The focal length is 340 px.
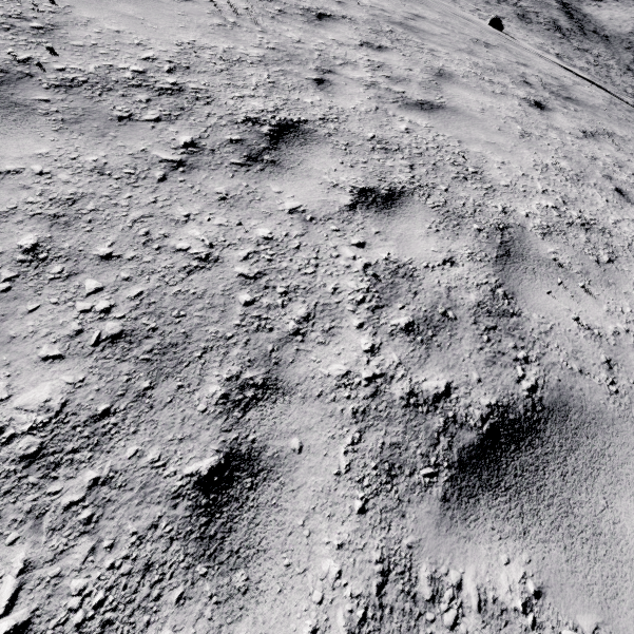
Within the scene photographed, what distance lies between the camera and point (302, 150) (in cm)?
283

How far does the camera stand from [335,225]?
2.41 meters

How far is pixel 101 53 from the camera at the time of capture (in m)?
2.85

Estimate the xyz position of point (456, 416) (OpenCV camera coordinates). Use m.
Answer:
(0.72, 0.52, 1.77)

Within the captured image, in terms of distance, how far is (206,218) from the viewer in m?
2.10

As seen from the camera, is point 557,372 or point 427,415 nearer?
point 427,415

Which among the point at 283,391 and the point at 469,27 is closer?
the point at 283,391

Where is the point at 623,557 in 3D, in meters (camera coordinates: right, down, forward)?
(1.40, 1.10, 1.56)

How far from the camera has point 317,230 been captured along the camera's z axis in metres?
2.33

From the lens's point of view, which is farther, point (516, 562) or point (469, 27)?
point (469, 27)

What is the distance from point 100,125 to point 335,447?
8.67ft

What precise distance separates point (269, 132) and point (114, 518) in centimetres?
284

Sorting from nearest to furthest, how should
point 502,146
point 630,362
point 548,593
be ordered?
1. point 548,593
2. point 630,362
3. point 502,146

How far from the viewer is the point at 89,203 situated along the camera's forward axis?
194 centimetres

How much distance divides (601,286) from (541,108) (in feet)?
16.4

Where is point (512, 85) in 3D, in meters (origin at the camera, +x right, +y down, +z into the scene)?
(3.68, -4.36, 6.37)

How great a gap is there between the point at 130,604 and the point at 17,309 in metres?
1.29

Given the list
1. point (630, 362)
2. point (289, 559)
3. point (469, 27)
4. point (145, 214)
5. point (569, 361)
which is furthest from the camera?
point (469, 27)

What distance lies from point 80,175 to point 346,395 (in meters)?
2.05

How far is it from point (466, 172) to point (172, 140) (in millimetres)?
2734

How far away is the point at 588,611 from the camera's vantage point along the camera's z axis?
4.58 ft

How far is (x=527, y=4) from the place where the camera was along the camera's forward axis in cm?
4627

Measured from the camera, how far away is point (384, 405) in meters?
1.70
